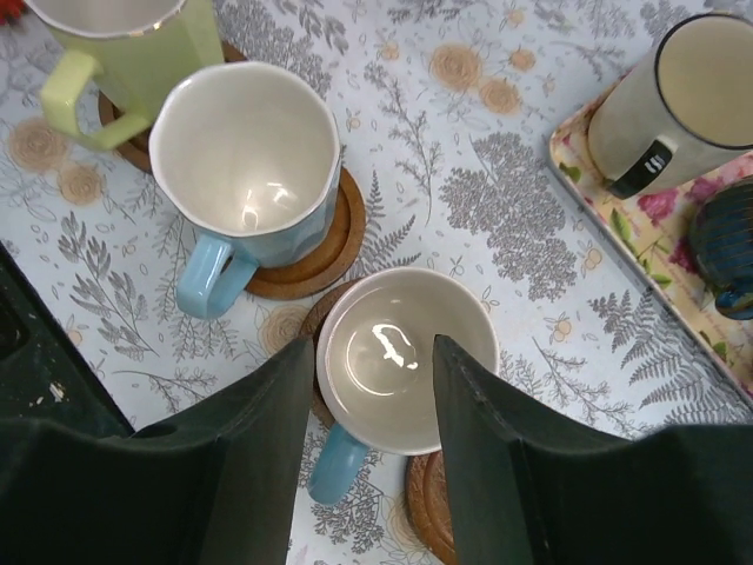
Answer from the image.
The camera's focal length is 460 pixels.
Sweeping your eyes left to right across the picture, which one do you see second, the light blue cup at (244, 141) or the dark blue cup at (720, 234)?
A. the dark blue cup
B. the light blue cup
A.
If this image is rotated 90 degrees counterclockwise, would the light blue cup at (244, 141) end up above or below the gripper?
A. above
B. below
B.
If the dark blue cup at (720, 234) slid straight away from the gripper, which way would it move across this image, right or left?
A. right
B. left
A.
